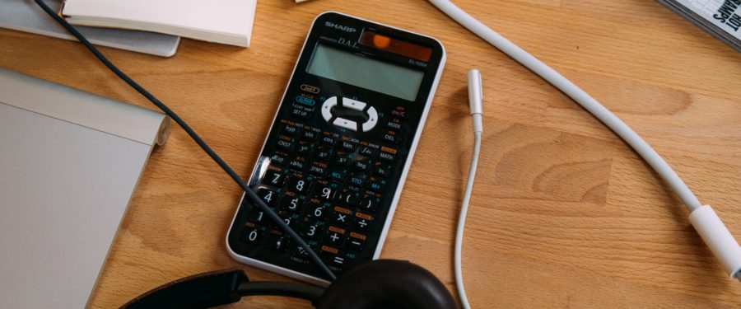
Measure the width of the calculator at pixel (337, 146) from the image. Give it in meters. Number only.
=> 0.082
Estimate the camera's range to the calculator keypad. Give it in meters. Number only.
=> 0.541
Give your best guess for how wide the white cable connector at pixel (476, 99) is. Give it in meters. Number only.
=> 0.008
will need to grip the calculator keypad, how wide is it
Give it in meters. Number only.
=> 0.083
